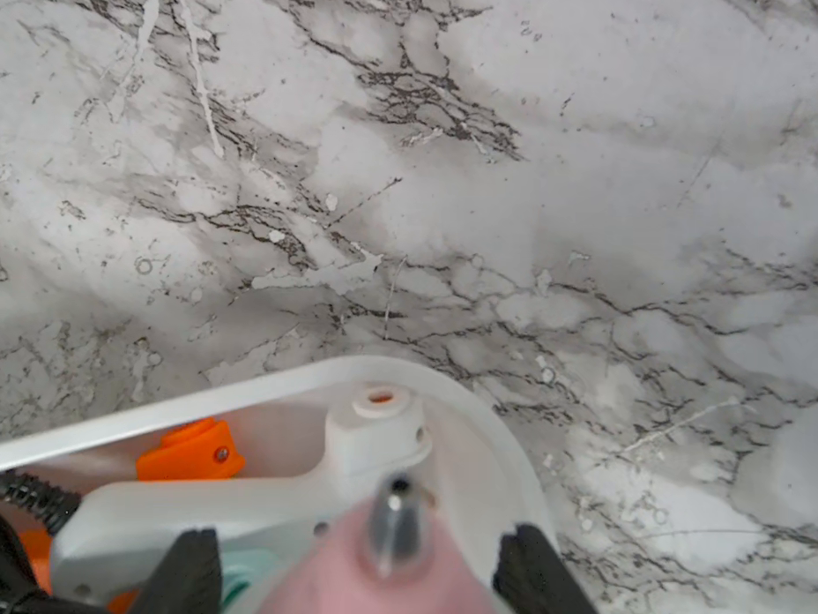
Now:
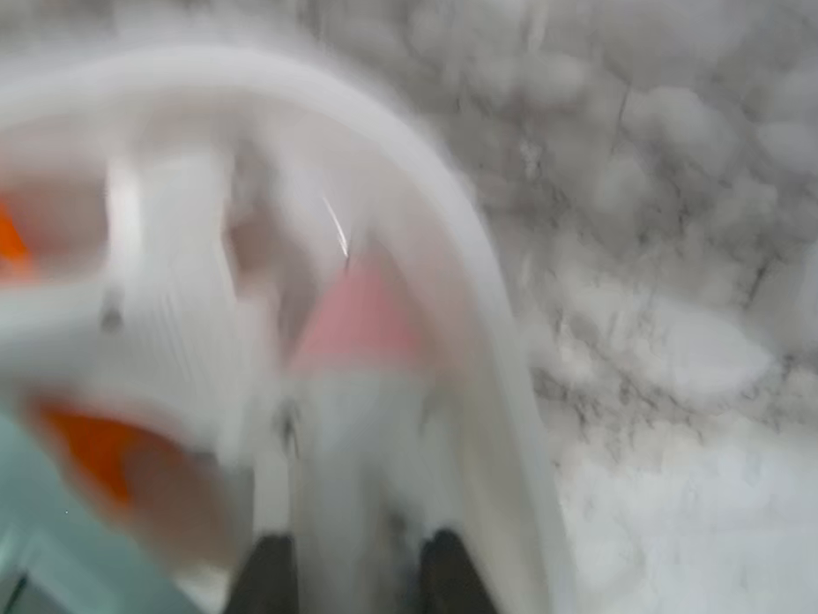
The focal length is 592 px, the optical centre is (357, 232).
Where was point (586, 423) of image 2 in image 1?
[607, 584]
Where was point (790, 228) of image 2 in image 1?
[757, 417]
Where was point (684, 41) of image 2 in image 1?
[654, 277]
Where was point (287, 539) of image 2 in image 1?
moved
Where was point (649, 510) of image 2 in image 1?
out of view
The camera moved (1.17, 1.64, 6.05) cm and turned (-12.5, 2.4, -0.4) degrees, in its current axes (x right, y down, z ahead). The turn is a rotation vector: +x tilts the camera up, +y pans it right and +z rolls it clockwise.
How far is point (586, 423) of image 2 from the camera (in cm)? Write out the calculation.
Same point in image 1: (607, 584)
Lens distortion: small, but non-square pixels can throw off triangulation
Depth by eye ≈ 17.1 cm
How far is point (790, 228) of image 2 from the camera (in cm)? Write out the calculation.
Same point in image 1: (757, 417)
Lens distortion: small, but non-square pixels can throw off triangulation
Depth by eye ≈ 17.1 cm
